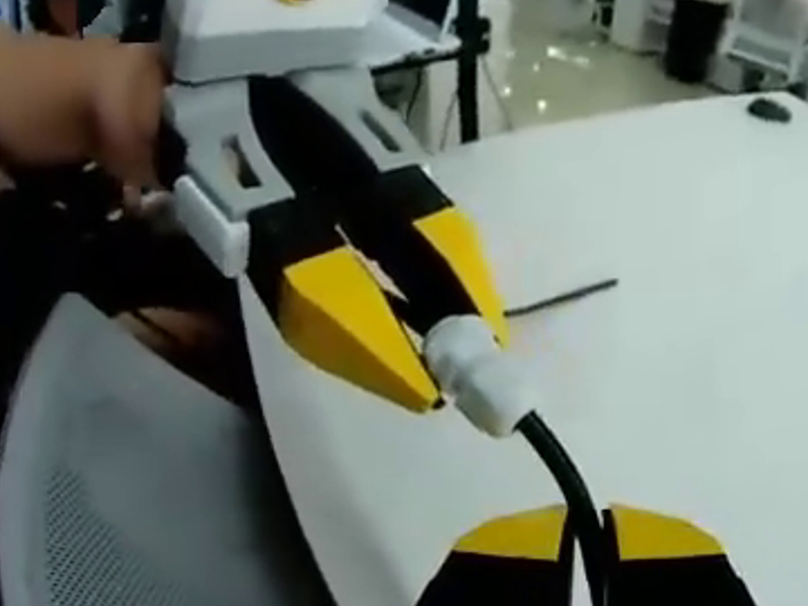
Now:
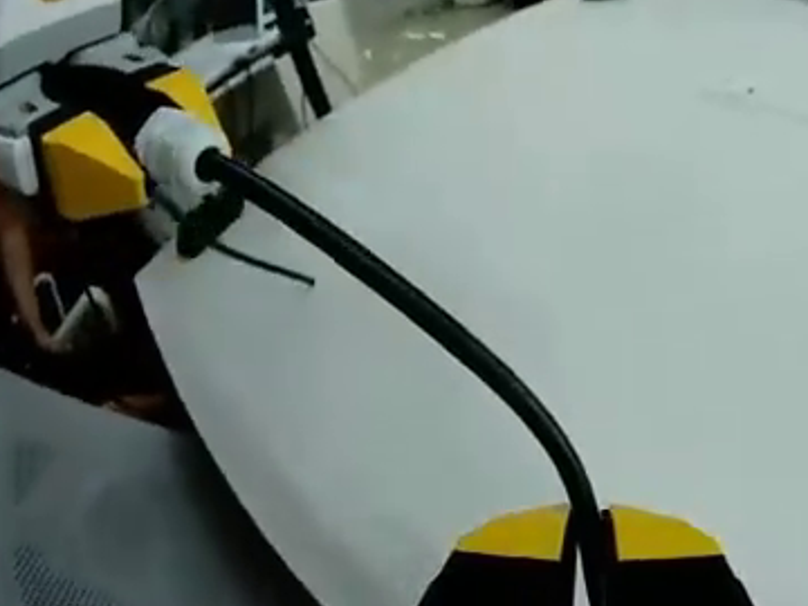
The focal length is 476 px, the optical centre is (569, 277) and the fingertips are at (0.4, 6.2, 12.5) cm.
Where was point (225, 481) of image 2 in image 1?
[282, 479]
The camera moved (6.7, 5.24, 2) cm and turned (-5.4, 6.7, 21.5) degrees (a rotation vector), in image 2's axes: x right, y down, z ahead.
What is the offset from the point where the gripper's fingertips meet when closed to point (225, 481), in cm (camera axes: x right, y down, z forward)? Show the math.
Same point in image 1: (282, 479)
Lens distortion: too large to triangulate
Depth by eye ≈ 22.6 cm
Right of the camera ≈ -22.2 cm
Down from the camera ≈ 13.2 cm
From the fingertips = (right, down, depth) - fingertips = (-22.2, 13.2, 22.6) - (0.4, 6.2, 12.5) = (-22.6, 7.0, 10.1) cm
Is that point where the fingertips would close? no
